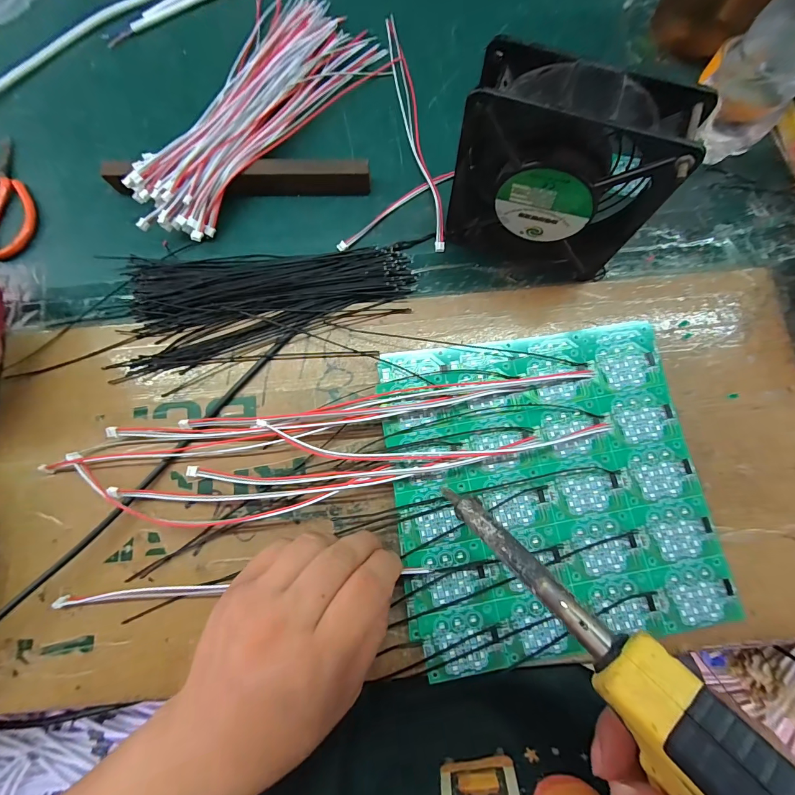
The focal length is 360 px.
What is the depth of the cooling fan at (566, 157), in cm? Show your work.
Opposite edges: (464, 104), (700, 166)
Actual size ≈ 15.8 cm
Size in pixels = √((700 - 464)² + (166 - 104)²) = 244 px
Depth = focal length · actual size / size in pixels = 360 · 15.8 / 244 = 23.3 cm
